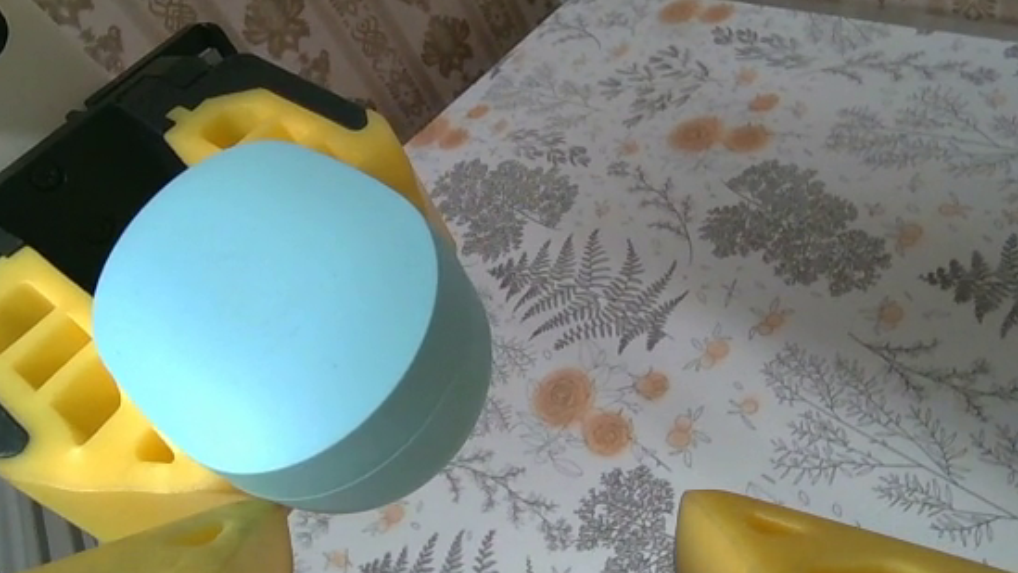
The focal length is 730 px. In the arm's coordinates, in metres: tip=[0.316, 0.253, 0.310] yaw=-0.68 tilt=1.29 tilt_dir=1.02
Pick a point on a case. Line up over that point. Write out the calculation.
Case: at (275, 308)
Where the gripper would land: (483, 527)
Offset right in the image ≈ -0.009 m
Offset up in the image ≈ 0.012 m
Image right, in the arm's axes = (cos(yaw), sin(yaw)) = (cos(-0.68), sin(-0.68)) = (0.778, -0.629)
Image up, in the arm's axes = (-sin(yaw), cos(yaw)) = (0.629, 0.778)
Move = offset right * image right + offset up * image up = -0.009 * (0.778, -0.629) + 0.012 * (0.629, 0.778) = (0.001, 0.015) m
New position = tip + move = (0.316, 0.253) + (0.001, 0.015) = (0.317, 0.268) m
Distance to move = sqrt(0.001^2 + 0.015^2) = 0.015 m
Lined up already (within 0.02 m)? 0.015 < 0.02, so yes
